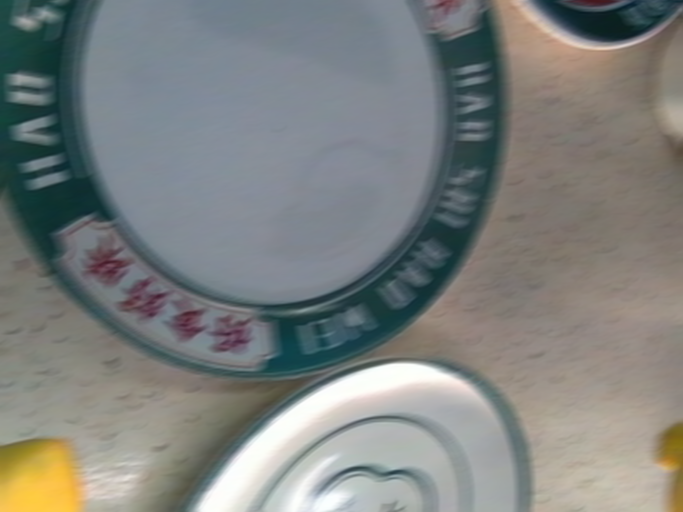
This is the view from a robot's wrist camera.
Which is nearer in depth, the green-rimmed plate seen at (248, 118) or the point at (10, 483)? point at (10, 483)
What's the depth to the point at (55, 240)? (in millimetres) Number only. 164
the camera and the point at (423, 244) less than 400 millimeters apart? yes
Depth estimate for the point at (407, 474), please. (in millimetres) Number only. 262
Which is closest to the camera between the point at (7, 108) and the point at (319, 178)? point at (7, 108)
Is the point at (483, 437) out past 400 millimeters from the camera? no
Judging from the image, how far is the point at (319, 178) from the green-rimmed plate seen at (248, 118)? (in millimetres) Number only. 33
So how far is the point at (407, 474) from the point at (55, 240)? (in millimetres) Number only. 176
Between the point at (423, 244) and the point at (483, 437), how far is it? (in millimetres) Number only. 99
